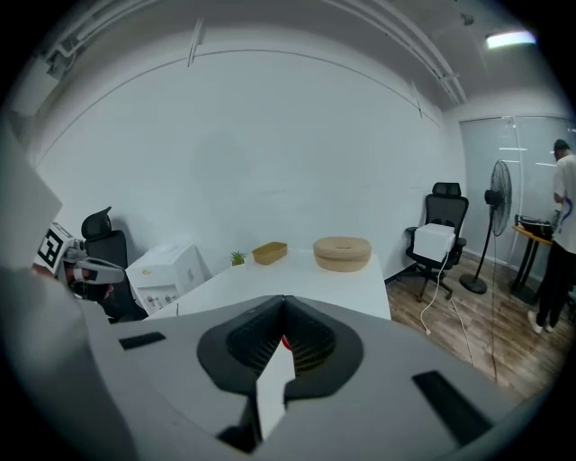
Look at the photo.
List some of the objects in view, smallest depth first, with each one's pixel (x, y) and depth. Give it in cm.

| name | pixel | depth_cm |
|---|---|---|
| beige round basket | [337, 254] | 46.7 |
| small green potted plant | [238, 257] | 52.4 |
| yellow rectangular basket | [267, 254] | 68.0 |

